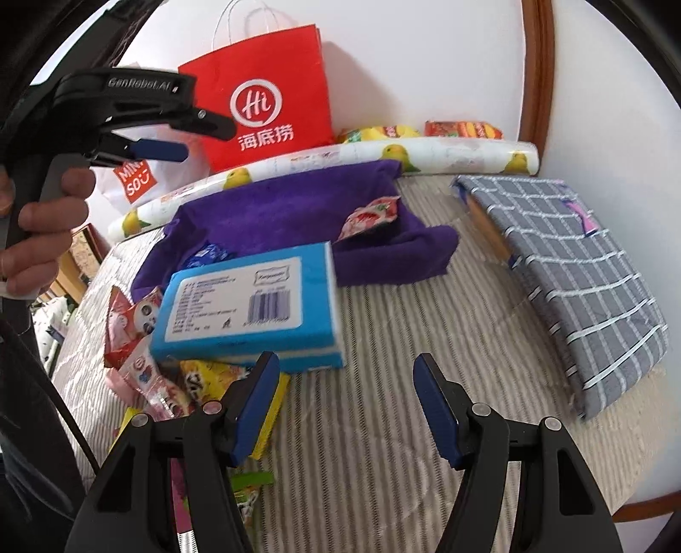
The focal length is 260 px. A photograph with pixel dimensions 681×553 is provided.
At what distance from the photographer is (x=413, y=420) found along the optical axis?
17.0 cm

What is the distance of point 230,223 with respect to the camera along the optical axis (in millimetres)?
361

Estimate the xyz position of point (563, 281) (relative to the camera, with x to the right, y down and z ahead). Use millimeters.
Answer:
(213, -8, 192)

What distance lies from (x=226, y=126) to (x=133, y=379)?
194mm

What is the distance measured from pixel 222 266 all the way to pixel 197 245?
172 millimetres

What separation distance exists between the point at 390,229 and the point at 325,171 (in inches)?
6.52

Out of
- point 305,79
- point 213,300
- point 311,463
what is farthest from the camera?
point 305,79

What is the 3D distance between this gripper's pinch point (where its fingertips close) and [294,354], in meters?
0.062

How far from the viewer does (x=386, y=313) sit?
0.767 ft

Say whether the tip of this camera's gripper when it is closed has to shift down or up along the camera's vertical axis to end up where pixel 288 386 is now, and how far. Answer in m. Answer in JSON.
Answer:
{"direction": "down", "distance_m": 0.041}

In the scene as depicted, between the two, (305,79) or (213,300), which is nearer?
(213,300)

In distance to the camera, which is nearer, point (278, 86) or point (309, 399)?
point (309, 399)

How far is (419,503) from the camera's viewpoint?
0.421ft

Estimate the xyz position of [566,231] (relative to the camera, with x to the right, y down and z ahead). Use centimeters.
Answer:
(29.3, -7.7, 25.0)

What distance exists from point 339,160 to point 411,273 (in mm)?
228

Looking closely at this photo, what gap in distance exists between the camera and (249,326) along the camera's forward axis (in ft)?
0.551

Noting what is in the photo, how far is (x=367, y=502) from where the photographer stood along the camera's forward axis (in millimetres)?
134

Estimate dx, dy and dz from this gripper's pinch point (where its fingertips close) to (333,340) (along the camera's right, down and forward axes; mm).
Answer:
(-9, -4, 38)

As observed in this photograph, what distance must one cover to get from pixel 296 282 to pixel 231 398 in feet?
0.392

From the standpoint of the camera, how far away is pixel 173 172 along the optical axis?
0.364 m

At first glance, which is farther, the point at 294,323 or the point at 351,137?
the point at 351,137

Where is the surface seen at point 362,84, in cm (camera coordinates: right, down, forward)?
(3.3, -40.3, 40.1)

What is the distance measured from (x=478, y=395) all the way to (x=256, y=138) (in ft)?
1.520

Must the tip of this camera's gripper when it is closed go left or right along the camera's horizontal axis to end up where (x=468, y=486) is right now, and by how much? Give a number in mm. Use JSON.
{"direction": "right", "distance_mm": 26}

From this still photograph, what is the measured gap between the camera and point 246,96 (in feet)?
1.005

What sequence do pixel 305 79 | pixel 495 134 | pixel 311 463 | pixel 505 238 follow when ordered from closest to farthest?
pixel 311 463 < pixel 505 238 < pixel 305 79 < pixel 495 134

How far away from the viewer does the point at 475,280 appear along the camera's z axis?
248mm
